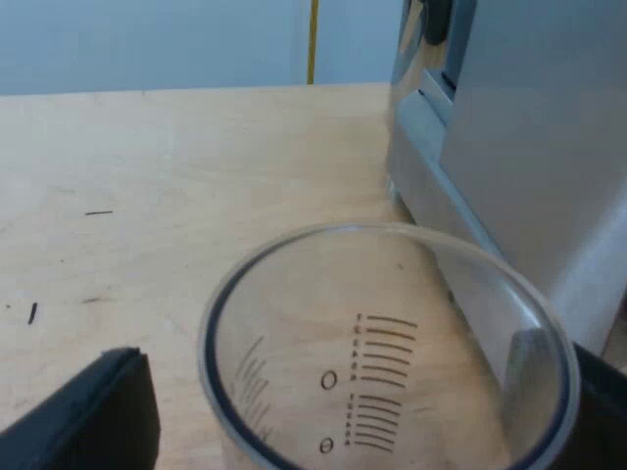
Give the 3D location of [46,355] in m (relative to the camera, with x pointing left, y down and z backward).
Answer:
(0.100, 0.039, -0.218)

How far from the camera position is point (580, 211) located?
0.158m

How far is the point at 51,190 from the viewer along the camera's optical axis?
0.985 feet

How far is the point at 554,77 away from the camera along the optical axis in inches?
6.59

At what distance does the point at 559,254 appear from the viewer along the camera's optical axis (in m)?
0.169

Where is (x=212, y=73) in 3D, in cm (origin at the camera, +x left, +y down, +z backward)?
(15.6, -25.1, -85.2)

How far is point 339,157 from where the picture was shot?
1.130ft

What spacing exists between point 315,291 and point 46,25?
2.622ft

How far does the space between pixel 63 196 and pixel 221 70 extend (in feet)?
1.972

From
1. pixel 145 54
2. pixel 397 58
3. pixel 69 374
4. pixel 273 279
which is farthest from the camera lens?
pixel 145 54

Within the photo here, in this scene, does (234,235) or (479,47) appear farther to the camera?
(234,235)

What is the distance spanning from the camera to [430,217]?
254 millimetres

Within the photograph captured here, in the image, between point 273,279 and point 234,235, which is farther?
point 234,235

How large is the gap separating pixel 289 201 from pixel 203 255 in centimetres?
5.9

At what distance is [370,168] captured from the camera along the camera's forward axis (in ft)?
1.103

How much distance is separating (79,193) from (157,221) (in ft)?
0.155

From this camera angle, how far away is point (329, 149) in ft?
1.152

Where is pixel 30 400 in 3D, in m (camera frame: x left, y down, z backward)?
(0.098, 0.051, -0.203)

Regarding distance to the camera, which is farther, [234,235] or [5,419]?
[234,235]

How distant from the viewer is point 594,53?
0.493ft

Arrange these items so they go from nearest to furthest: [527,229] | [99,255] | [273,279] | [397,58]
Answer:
[273,279] < [527,229] < [99,255] < [397,58]

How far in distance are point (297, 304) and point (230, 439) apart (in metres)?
0.039

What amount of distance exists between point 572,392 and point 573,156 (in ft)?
0.285
